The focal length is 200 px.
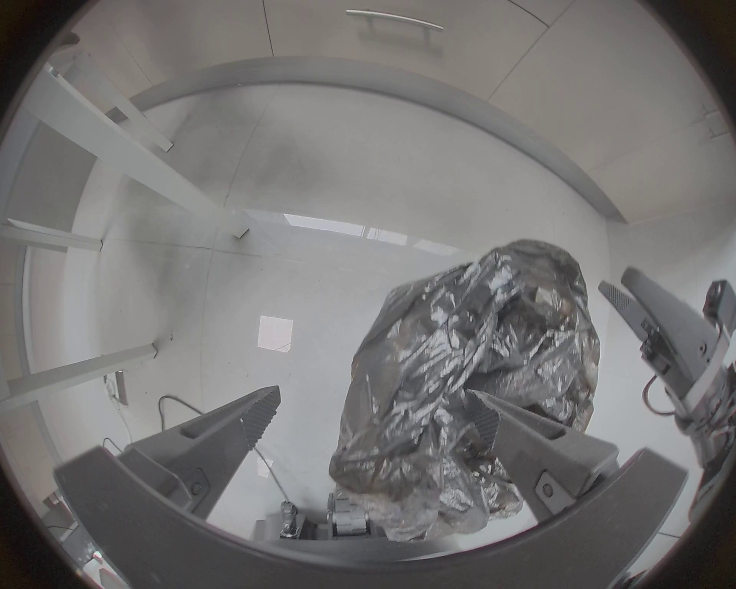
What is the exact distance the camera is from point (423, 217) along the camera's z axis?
36.0 centimetres

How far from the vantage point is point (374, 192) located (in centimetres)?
34.9

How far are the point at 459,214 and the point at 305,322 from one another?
367mm

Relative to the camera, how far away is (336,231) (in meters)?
0.339

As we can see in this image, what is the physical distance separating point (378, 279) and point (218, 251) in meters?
0.305

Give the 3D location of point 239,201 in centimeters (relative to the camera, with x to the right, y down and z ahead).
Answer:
(-24.7, -17.8, 31.5)

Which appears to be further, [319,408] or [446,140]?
[446,140]

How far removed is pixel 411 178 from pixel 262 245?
313 millimetres

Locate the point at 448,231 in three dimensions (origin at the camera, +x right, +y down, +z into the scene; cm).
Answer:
(15.8, -12.4, 36.7)

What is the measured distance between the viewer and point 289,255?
1.076ft

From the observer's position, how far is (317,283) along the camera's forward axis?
13.14 inches

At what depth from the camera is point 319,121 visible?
0.336 m

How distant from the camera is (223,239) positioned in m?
0.311

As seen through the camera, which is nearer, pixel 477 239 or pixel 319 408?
pixel 319 408

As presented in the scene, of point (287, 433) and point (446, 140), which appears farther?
point (446, 140)

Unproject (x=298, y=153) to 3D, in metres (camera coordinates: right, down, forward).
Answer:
(-0.139, -0.279, 0.330)

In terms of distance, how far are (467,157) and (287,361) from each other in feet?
1.922

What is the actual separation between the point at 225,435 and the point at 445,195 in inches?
17.96

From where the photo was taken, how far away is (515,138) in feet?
1.238

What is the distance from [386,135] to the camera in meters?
0.355

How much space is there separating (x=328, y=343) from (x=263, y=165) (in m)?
0.369
